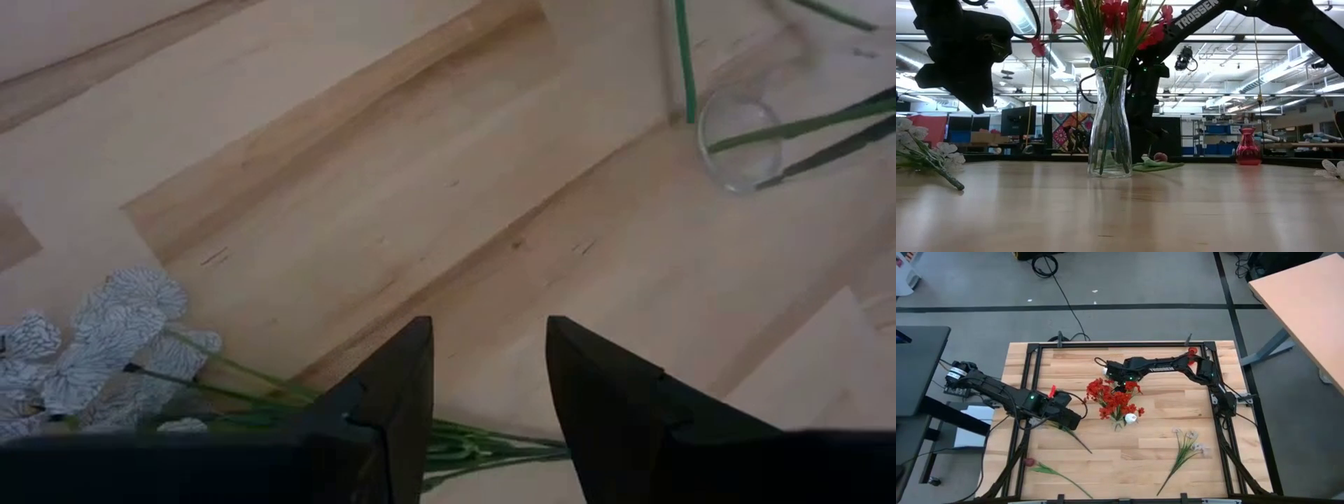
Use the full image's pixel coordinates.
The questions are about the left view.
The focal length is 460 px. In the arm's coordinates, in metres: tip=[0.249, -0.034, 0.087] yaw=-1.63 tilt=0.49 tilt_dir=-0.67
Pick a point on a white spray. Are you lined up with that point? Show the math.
White spray: at (96, 343)
Where the gripper would land: (413, 309)
Error right in the picture ≈ -0.109 m
Error up in the picture ≈ -0.007 m
Picture right, in the arm's axes = (cos(yaw), sin(yaw)) = (cos(-1.63), sin(-1.63)) = (-0.059, -0.998)
Picture up, in the arm's axes = (-sin(yaw), cos(yaw)) = (0.998, -0.059)
Move = error right × picture right + error up × picture up = -0.109 × (-0.059, -0.998) + (-0.007) × (0.998, -0.059) = (-0.001, 0.109) m
New position = tip + move = (0.249, -0.034) + (-0.001, 0.109) = (0.248, 0.075) m
Distance to move = √((-0.001)² + 0.109²) = 0.109 m
Lined up (within 0.02 m)? 0.109 ≥ 0.02, so no
